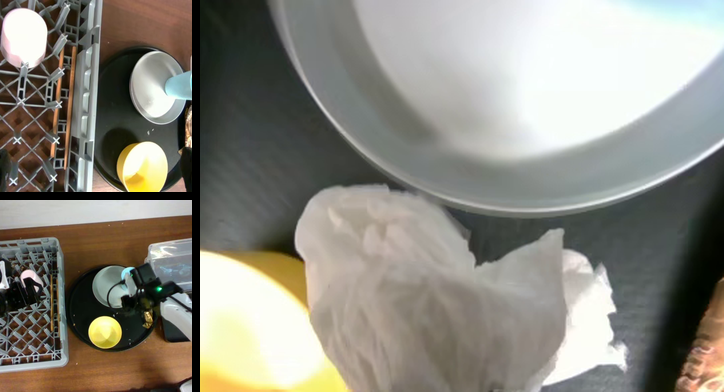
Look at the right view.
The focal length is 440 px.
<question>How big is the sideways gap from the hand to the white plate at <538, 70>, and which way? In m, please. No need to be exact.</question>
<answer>From here, 0.04 metres to the right.</answer>
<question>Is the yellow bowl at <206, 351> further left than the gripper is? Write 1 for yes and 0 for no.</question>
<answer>1</answer>
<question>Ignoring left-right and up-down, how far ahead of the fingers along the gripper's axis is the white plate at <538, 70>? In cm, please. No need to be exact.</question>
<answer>Estimated 10 centimetres.</answer>
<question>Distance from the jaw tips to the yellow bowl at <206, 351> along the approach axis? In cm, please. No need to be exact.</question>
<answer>9 centimetres more.</answer>
